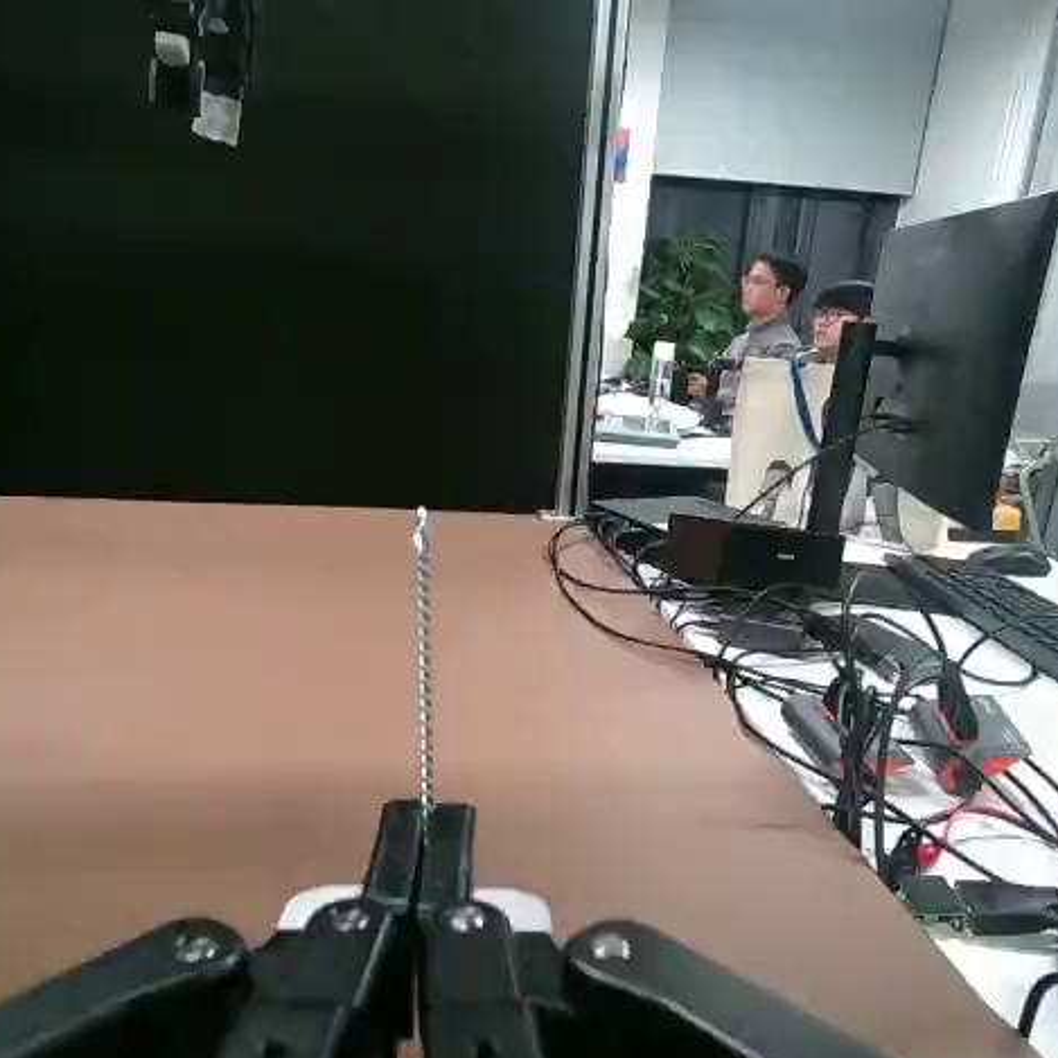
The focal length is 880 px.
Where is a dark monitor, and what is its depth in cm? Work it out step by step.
Position in the image: (962, 280)
Edge pixels: (912, 492), (976, 213)
Apparent size = √((976 - 912)² + (492 - 213)²) = 286 px
True size ≈ 30.4 cm
Depth = focal length · true size / apparent size = 880 · 30.4 / 286 = 93.5 cm
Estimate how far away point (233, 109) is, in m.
0.60
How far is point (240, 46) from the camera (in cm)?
57.4
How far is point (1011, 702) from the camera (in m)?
0.79
